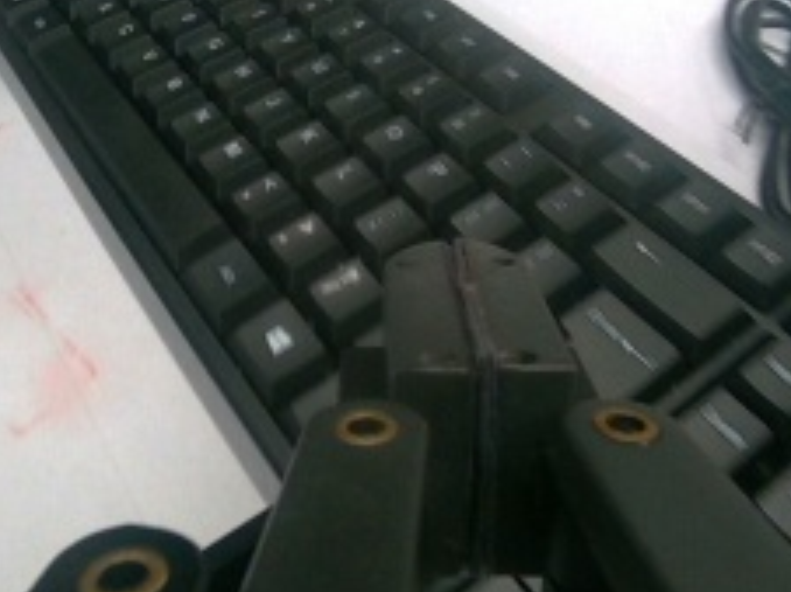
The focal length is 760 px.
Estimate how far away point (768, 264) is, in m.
0.17
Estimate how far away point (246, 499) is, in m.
0.17
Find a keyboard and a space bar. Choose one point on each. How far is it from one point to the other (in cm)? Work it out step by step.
Keyboard: at (302, 120), depth ≈ 21.3 cm
Space bar: at (155, 187), depth ≈ 20.4 cm
Gap across the image ≈ 4.3 cm
Depth gap = 21.3 − 20.4 = 0.9 cm
Straight-line distance = √(gap across the image² + depth gap²) = √(4.3² + 0.9²) = 4.4 cm
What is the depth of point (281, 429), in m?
0.16
